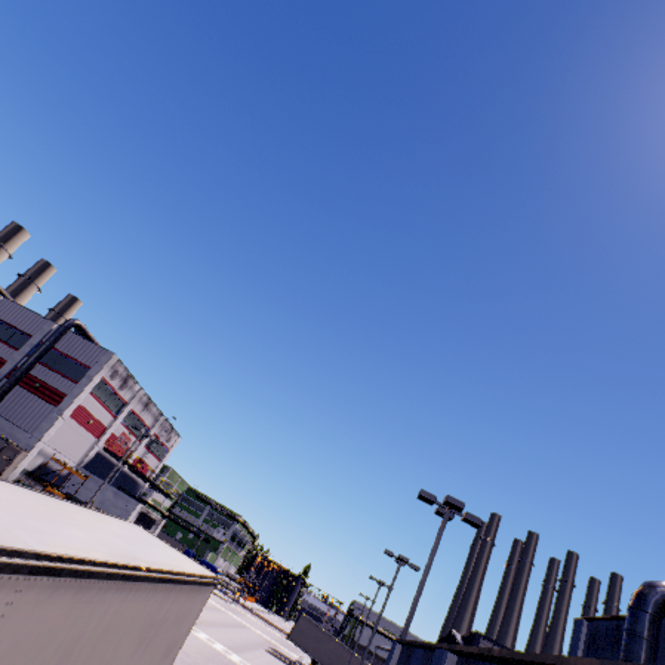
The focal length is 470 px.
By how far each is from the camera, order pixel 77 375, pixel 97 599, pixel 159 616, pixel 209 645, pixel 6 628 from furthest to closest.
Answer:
pixel 77 375, pixel 209 645, pixel 159 616, pixel 97 599, pixel 6 628

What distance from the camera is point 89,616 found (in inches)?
253

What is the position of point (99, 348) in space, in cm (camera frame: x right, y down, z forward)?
(-2376, 162, 4819)

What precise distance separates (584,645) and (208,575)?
19631 millimetres

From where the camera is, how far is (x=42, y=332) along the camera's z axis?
161 ft

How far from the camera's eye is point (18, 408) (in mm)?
44834

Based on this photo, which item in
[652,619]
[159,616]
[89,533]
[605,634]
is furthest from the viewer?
[605,634]

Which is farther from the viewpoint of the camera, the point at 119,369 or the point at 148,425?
the point at 148,425

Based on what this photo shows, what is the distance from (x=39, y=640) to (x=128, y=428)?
54.7m

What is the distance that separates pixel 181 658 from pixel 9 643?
23868mm

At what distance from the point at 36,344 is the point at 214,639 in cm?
3287

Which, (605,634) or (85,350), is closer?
(605,634)

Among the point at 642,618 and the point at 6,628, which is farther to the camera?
the point at 642,618

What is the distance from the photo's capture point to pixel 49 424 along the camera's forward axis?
43732mm

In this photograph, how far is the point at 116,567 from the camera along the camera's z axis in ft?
21.8

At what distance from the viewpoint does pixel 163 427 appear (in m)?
63.1

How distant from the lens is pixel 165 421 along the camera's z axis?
62868mm

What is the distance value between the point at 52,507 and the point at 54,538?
234 cm

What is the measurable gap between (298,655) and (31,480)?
4265cm

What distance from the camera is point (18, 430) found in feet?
143

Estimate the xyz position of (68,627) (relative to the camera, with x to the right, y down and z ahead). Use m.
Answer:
(-3.31, 3.69, 6.03)

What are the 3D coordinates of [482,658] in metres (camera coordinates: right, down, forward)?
(1.99, 4.33, 6.48)

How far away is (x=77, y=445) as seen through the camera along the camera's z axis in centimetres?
4843
